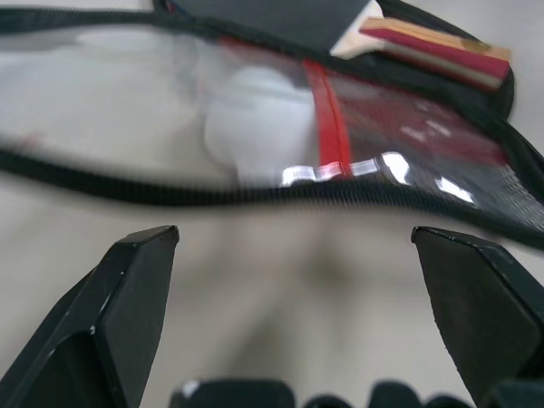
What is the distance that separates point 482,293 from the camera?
0.07 m

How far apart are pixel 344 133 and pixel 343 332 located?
0.08m

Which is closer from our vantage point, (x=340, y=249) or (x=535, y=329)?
(x=535, y=329)

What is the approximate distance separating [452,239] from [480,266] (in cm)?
1.3

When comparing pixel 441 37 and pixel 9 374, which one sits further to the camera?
pixel 441 37

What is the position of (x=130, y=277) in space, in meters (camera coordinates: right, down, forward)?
(-0.027, 0.014, 0.068)

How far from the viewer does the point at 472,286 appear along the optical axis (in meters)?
0.08

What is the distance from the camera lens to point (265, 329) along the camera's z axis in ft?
0.45

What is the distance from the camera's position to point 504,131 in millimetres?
180

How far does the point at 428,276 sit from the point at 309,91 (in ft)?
0.34

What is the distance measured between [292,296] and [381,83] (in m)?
0.13

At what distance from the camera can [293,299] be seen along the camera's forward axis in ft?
0.47

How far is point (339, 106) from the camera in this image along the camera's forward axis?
16.4cm

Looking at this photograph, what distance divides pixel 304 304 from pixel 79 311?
9.7cm

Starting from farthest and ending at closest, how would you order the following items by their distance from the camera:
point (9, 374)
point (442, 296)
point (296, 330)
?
1. point (296, 330)
2. point (442, 296)
3. point (9, 374)

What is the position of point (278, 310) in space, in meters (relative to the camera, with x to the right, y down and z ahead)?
(0.003, 0.042, 0.141)

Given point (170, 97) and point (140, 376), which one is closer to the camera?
point (140, 376)

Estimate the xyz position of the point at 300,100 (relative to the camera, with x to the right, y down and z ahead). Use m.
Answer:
(0.013, -0.047, 0.163)

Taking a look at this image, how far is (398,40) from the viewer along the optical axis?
242 mm

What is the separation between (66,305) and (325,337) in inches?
3.88

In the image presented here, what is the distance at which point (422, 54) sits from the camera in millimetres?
239

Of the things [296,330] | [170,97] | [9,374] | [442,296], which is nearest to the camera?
[9,374]

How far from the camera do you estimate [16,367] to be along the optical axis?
54mm
